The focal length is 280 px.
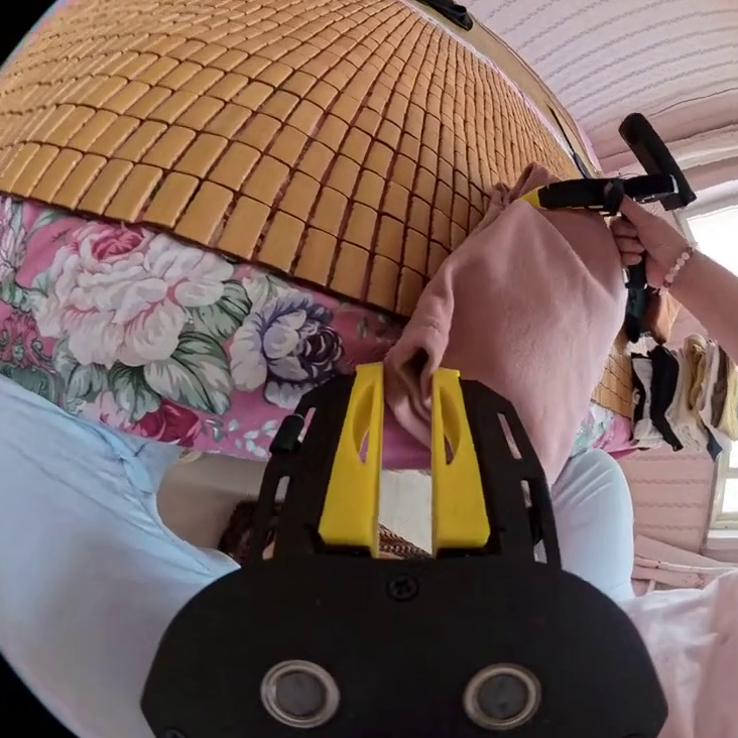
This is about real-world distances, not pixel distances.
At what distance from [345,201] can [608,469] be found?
1.739 feet

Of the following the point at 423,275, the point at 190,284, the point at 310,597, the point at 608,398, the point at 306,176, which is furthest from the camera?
the point at 608,398

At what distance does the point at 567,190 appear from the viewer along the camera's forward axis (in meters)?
0.200

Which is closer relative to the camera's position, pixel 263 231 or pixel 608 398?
pixel 263 231

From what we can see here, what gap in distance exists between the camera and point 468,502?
66 millimetres

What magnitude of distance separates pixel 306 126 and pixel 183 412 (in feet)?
0.730

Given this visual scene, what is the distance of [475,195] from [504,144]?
24.9cm

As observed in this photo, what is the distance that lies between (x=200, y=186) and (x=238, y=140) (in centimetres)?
4.9

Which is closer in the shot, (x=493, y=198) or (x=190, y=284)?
(x=190, y=284)

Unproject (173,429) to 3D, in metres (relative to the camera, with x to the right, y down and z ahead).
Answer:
(-0.115, 0.035, 0.145)

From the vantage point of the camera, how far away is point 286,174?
167 millimetres

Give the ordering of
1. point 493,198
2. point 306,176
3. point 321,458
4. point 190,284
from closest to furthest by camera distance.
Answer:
point 321,458, point 190,284, point 306,176, point 493,198

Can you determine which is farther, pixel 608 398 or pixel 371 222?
pixel 608 398

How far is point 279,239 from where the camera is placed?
162mm

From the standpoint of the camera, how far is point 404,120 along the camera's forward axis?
23.6 cm

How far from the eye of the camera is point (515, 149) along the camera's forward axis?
39.5 cm

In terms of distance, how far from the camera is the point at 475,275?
19.0 cm

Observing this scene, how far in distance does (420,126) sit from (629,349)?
0.845 meters

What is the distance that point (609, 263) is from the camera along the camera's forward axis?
205 millimetres

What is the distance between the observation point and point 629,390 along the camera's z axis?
0.574 m

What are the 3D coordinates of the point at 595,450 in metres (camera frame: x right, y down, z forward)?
(0.415, 0.156, 0.408)

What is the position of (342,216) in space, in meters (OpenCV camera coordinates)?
(-0.022, -0.108, 0.187)

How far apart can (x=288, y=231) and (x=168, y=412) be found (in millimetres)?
129
